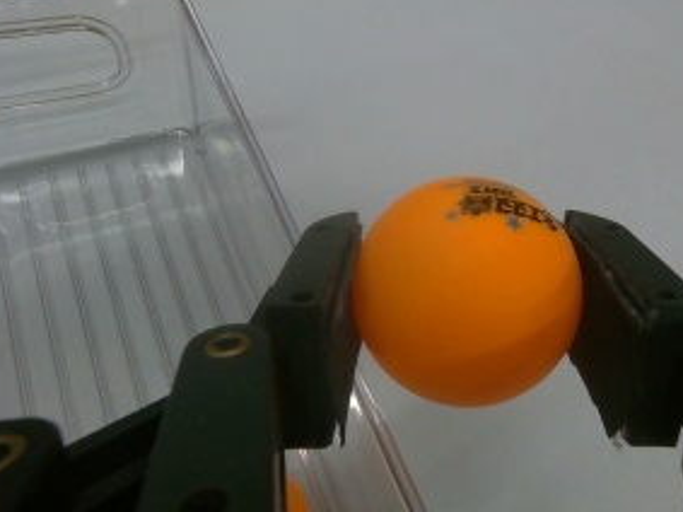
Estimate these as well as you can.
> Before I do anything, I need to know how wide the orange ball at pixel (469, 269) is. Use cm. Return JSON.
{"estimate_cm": 3.4}
